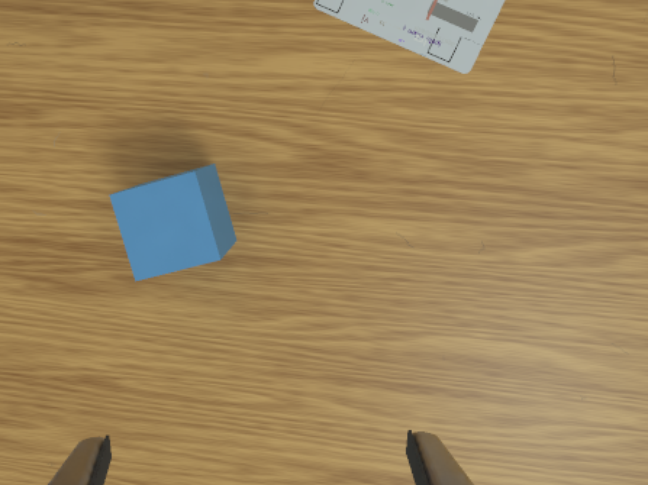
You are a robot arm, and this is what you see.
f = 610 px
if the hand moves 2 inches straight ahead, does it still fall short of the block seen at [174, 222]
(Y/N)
Y
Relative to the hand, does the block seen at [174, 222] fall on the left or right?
Left
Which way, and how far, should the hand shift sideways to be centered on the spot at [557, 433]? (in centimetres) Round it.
16 centimetres right
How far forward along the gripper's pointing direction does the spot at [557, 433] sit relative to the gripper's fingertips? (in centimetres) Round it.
14 centimetres
